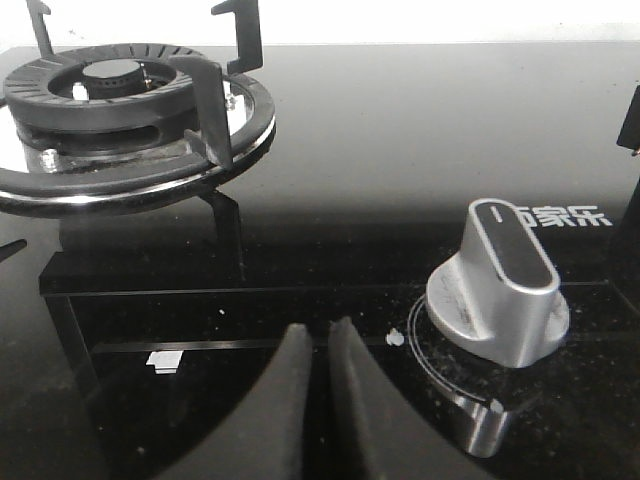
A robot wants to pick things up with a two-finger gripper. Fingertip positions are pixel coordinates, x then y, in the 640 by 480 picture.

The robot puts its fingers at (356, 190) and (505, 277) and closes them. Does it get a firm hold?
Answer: No

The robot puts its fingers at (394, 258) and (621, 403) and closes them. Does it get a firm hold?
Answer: Yes

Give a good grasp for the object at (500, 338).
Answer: [[391, 292], [606, 347]]

